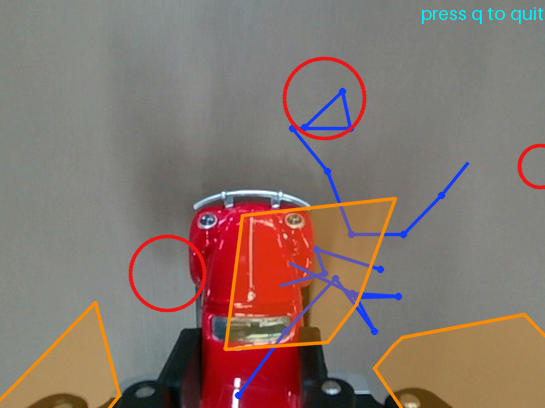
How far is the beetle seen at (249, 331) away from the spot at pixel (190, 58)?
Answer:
9.4cm
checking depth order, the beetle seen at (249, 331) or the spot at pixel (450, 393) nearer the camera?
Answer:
The beetle seen at (249, 331)
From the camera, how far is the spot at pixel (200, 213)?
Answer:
15.1cm
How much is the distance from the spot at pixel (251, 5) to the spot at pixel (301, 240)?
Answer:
8.3cm
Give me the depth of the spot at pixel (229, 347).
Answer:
14.0cm
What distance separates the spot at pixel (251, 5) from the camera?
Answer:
15.2cm
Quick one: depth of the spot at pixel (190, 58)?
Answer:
15.5cm
